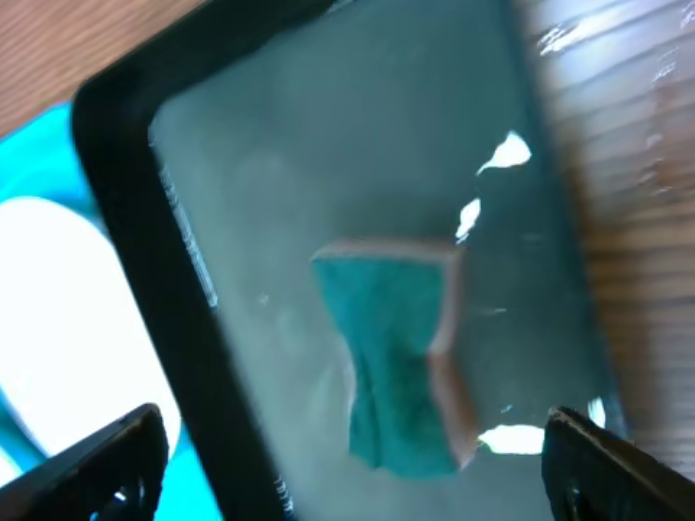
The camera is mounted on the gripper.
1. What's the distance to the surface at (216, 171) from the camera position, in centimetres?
Depth: 22.4 cm.
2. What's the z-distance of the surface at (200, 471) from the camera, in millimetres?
That's 229 mm.
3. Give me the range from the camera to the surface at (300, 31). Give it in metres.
0.186 m.
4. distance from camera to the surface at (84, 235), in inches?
Somewhere near 10.8 in.
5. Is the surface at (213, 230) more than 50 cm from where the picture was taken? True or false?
false
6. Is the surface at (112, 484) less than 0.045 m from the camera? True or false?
false
